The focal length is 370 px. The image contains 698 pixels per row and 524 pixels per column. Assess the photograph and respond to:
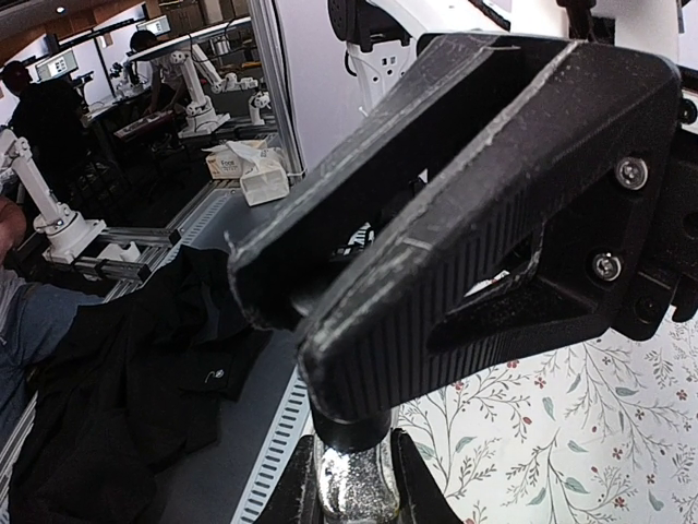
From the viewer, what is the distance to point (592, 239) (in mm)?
65

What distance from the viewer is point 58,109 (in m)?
2.000

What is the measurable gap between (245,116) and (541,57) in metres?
1.304

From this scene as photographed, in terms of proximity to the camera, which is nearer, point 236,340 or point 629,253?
point 629,253

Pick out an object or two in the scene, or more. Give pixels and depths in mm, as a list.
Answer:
- small glittery bottle (349, 489): 67 mm

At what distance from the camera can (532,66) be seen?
0.068m

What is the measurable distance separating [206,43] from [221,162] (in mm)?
326

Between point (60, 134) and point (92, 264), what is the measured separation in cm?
228.4

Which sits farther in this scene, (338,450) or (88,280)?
(88,280)

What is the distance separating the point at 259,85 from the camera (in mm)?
1086

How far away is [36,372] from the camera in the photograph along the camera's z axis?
649mm

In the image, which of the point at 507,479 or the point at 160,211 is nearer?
the point at 507,479

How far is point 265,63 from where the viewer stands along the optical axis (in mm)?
642

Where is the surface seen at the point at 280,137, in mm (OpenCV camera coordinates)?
(-147, -259, 748)

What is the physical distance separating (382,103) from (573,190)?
0.038 metres

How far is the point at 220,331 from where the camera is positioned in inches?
18.86

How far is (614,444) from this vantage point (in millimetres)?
308

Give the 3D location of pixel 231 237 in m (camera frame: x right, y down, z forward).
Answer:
(-0.235, -0.044, 0.710)
